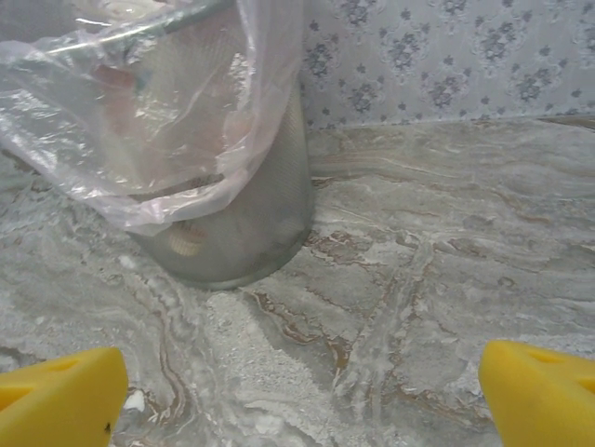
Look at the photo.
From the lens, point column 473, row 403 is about 292 mm away.
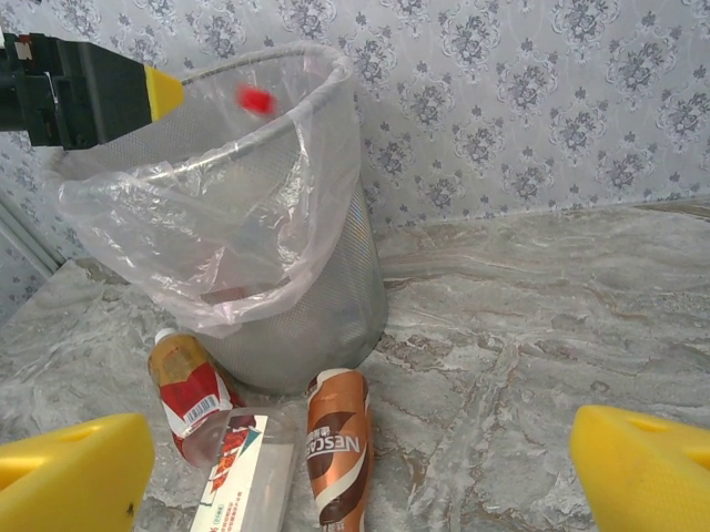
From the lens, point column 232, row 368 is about 442 mm away.
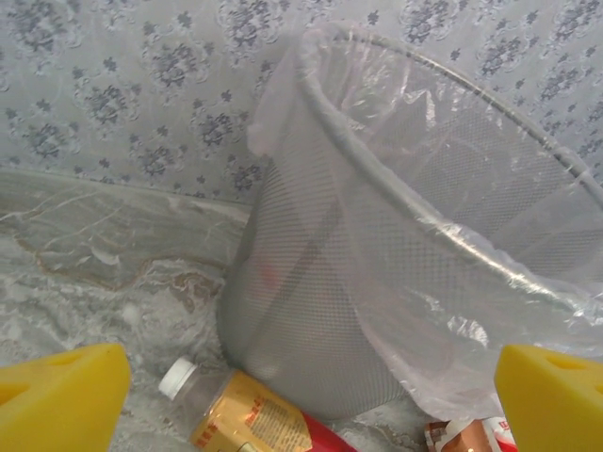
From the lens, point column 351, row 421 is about 377 mm away.
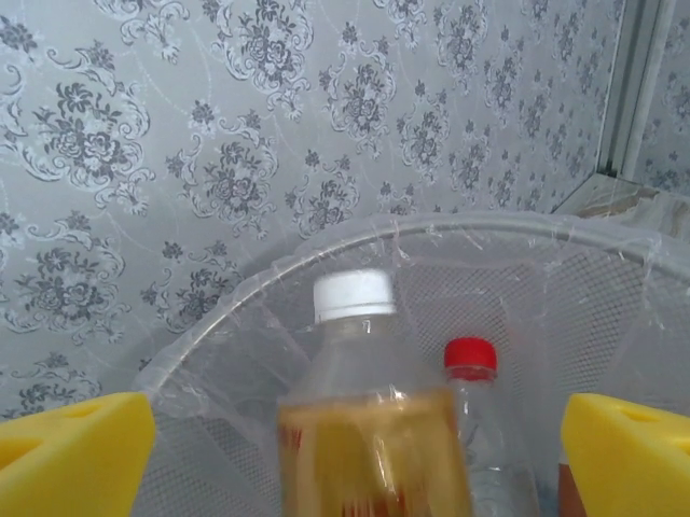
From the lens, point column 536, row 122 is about 487 mm away.
